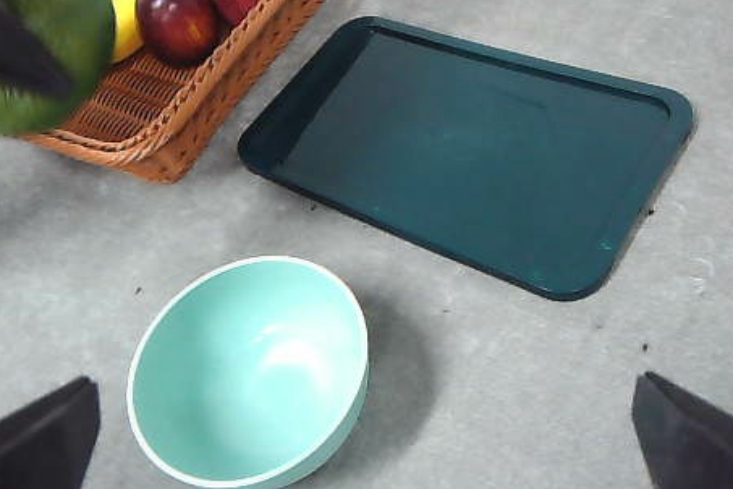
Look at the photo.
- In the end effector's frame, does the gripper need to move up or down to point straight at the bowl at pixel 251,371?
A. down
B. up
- A
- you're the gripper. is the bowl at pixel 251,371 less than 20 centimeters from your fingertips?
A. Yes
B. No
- B
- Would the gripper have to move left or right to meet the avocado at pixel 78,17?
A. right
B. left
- B
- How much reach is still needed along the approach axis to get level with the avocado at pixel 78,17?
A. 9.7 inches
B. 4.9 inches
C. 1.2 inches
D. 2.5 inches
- A
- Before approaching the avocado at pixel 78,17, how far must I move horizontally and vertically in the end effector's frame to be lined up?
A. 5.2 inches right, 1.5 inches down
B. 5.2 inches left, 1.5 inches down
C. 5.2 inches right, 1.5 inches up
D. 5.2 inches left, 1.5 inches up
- D
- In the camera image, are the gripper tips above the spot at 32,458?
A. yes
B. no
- A
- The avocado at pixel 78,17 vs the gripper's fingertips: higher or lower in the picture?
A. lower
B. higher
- B
